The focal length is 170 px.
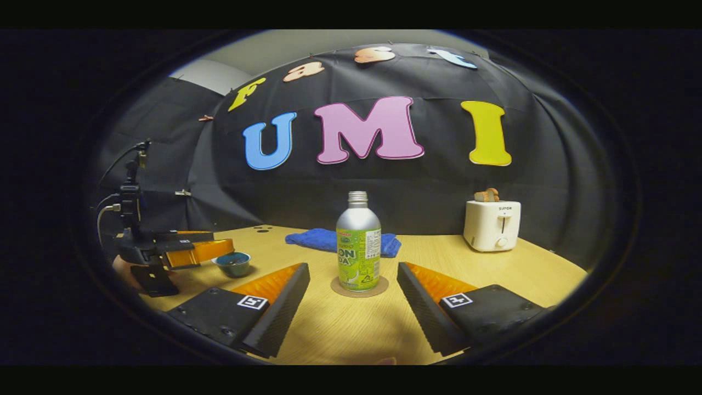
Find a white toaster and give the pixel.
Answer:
(492, 225)

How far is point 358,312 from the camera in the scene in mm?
180

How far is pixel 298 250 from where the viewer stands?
434 millimetres

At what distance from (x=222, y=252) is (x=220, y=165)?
24.04 inches

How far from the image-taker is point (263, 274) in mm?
274

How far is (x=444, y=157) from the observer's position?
445 millimetres

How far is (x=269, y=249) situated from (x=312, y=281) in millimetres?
233

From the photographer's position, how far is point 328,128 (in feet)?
1.63

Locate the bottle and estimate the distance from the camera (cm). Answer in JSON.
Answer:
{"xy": [358, 247], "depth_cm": 21.4}

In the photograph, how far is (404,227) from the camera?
0.56 m

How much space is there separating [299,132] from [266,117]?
9.16 inches

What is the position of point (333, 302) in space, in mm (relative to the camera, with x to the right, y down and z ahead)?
(-26, 152, 206)

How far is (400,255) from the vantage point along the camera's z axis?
1.268 feet

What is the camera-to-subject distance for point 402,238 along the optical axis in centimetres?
52.8

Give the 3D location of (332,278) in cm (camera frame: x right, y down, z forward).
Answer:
(-3.6, 14.3, 28.2)

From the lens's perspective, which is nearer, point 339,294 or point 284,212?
point 339,294

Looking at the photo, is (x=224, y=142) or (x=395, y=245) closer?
(x=395, y=245)

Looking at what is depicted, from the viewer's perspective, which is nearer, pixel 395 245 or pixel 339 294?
pixel 339 294

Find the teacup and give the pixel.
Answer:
[233, 264]

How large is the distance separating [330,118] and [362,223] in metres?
0.47
